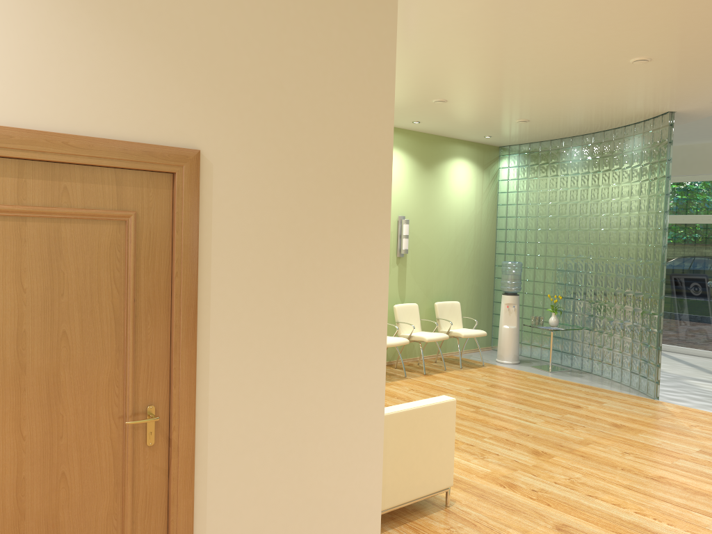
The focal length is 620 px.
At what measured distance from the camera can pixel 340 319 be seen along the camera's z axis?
2.91 m

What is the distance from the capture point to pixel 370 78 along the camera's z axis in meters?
2.95

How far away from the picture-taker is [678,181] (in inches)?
413

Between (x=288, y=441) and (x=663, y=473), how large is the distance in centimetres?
359

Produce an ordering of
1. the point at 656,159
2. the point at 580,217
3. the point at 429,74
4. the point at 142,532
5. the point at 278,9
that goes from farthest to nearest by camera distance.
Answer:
1. the point at 580,217
2. the point at 656,159
3. the point at 429,74
4. the point at 278,9
5. the point at 142,532

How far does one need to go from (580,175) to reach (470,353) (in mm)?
3202

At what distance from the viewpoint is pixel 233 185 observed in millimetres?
2515

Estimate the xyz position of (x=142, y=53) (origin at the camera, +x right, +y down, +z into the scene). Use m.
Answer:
(-0.78, -0.78, 2.25)

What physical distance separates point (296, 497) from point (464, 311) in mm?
7248

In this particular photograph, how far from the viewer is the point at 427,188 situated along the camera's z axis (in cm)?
908

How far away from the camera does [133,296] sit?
2.28m

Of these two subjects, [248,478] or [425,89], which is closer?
[248,478]

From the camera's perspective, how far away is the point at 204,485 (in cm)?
251

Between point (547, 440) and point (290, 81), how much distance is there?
4316 millimetres

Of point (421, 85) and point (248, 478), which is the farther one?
point (421, 85)

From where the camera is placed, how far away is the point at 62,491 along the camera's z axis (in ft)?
7.11

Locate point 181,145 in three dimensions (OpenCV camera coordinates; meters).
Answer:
(-0.67, -0.47, 2.37)

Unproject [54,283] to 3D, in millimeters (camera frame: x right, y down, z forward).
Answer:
(-1034, 56, 2114)

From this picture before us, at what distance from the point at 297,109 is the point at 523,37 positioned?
107 inches

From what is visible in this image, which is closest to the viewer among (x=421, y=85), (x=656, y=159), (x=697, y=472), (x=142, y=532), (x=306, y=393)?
(x=142, y=532)

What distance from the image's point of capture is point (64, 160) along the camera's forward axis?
6.85 feet

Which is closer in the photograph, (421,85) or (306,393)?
(306,393)

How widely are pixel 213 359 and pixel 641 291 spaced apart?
21.6 ft
